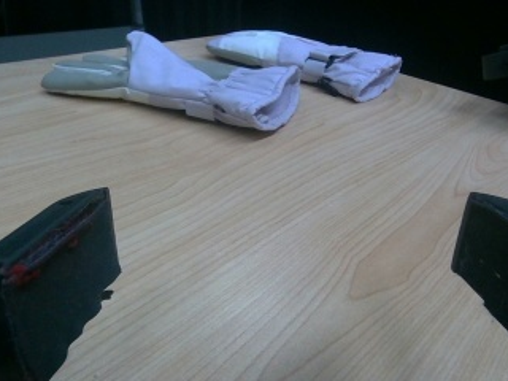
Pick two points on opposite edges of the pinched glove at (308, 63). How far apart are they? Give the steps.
Physical size ≈ 24.0 cm
Opposite edges: (209, 43), (392, 81)
Apparent size = √((392 - 209)² + (81 - 43)²) = 187 px
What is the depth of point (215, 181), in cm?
23.3
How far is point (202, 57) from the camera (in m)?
0.482
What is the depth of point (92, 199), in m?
0.081
